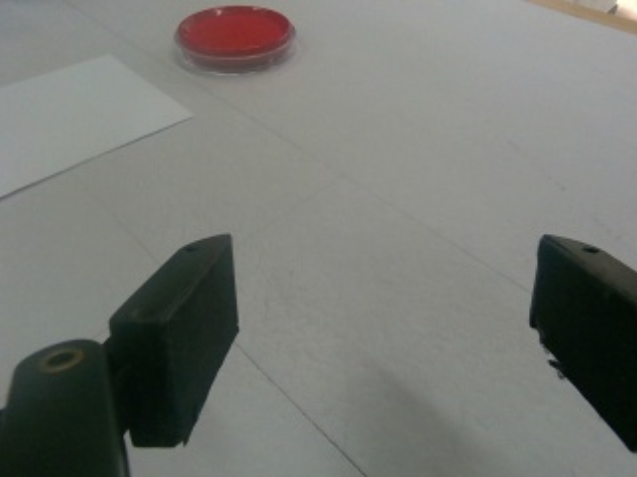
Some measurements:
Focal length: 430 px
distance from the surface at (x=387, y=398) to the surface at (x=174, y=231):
11 centimeters.
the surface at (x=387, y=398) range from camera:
14 centimeters.
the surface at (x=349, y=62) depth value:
29 centimeters.
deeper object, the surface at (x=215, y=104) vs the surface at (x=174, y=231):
The surface at (x=215, y=104).
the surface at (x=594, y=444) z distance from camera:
12 centimeters.
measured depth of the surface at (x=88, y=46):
31 centimeters.
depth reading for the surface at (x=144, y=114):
25 centimeters.
